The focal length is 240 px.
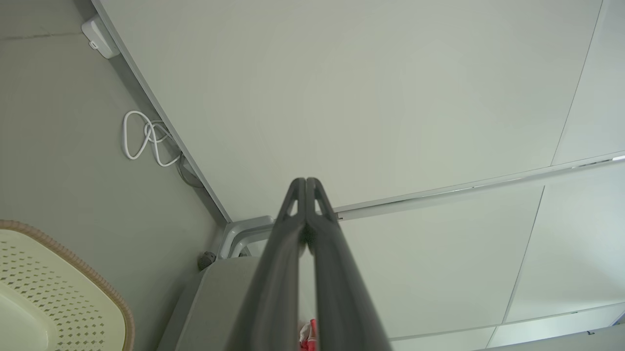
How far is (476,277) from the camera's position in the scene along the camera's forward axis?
105.2 centimetres

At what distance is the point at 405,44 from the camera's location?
1.915 feet

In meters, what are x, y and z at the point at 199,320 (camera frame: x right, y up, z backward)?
(-0.276, -0.369, -0.562)

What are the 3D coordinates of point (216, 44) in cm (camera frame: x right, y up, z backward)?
(-24.3, 31.1, -58.5)

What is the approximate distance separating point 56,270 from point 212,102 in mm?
490

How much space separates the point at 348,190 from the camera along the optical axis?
0.823m

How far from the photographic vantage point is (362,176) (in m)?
0.789

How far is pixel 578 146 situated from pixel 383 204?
0.637m

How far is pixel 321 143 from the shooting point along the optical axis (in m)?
0.726

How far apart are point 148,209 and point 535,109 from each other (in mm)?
1130

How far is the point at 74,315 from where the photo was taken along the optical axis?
0.351 meters

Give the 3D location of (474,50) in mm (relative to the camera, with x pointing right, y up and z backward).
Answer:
(407, 300, -589)

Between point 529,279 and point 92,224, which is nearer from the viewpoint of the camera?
point 92,224

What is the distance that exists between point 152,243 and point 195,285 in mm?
190

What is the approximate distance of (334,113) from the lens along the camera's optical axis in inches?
26.66

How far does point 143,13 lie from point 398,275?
1263mm

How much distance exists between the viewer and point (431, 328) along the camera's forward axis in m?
1.293

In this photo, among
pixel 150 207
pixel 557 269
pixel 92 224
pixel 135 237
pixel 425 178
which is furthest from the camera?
pixel 557 269

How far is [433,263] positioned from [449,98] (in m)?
0.713

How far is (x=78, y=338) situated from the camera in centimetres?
35.7

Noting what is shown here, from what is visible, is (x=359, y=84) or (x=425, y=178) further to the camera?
(x=425, y=178)

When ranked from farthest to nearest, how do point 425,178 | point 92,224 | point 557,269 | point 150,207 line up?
point 557,269 → point 425,178 → point 150,207 → point 92,224
